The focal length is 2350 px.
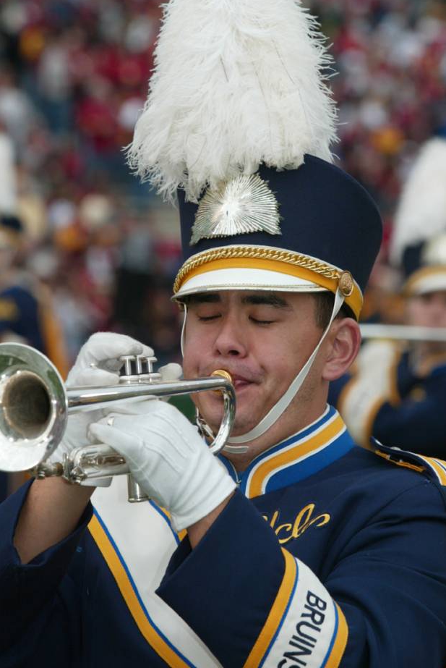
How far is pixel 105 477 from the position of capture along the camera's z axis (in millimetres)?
3952

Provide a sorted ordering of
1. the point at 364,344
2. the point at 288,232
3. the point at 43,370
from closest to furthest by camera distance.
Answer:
1. the point at 43,370
2. the point at 288,232
3. the point at 364,344

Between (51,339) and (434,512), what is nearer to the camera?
(434,512)

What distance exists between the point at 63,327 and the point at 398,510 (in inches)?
645

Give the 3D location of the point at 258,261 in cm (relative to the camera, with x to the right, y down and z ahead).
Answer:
(7, -14, 452)

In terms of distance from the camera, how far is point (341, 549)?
421 centimetres

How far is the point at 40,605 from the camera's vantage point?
4.40 metres

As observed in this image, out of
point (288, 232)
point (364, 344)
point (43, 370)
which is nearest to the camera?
point (43, 370)

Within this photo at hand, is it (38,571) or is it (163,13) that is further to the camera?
(163,13)

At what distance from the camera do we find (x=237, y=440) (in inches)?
184

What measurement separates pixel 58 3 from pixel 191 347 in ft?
76.0

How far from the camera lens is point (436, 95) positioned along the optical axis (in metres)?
31.6

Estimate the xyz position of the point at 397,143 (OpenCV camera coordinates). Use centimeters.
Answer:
(224, -244, 3014)

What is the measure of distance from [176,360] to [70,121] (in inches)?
334

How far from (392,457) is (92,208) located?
18.9 meters

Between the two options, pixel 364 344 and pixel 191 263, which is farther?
pixel 364 344

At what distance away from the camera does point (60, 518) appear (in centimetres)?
427

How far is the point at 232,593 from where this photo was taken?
3.61m

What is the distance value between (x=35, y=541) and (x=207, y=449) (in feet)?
1.99

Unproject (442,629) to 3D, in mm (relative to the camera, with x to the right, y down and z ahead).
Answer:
(367, 492, 3927)

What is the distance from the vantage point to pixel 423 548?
4097 millimetres

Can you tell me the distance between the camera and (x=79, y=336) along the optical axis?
20769 mm

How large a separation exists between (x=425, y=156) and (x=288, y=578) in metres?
9.20
